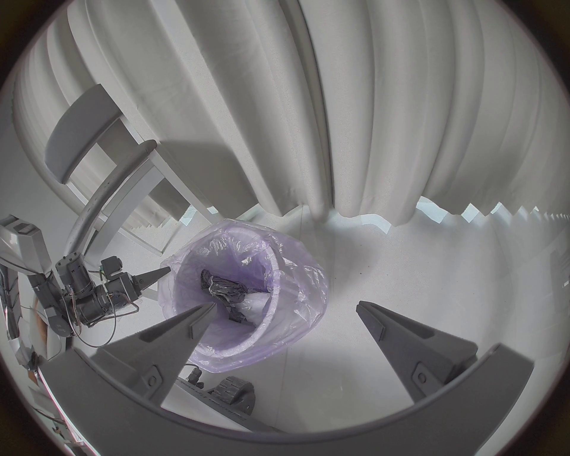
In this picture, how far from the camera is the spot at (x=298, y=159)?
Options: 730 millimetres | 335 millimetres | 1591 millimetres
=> 335 millimetres
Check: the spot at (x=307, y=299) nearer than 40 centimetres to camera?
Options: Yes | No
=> Yes
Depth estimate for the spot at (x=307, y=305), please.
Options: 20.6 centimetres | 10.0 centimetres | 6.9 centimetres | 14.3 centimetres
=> 20.6 centimetres
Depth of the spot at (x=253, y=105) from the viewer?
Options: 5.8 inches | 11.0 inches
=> 11.0 inches
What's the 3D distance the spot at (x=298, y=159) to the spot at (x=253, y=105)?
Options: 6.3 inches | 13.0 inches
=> 6.3 inches
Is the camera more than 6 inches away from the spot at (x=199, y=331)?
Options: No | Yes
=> No
